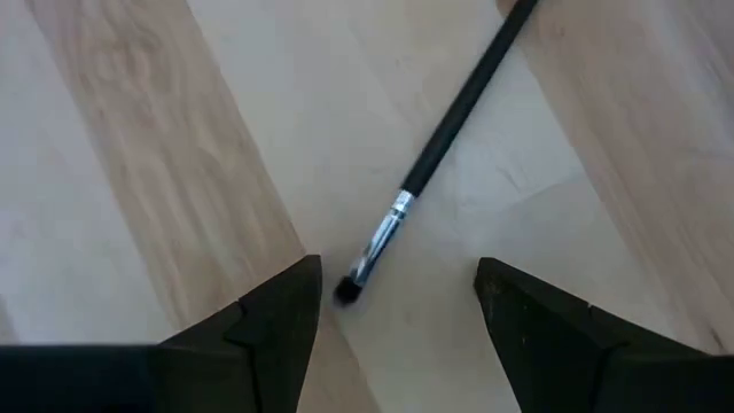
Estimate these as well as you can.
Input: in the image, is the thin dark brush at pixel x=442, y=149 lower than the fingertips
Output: no
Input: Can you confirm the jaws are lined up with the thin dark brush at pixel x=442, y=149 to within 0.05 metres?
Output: yes
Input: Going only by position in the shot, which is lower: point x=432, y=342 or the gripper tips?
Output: point x=432, y=342
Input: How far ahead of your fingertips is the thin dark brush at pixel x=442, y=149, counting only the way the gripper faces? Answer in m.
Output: 0.017 metres
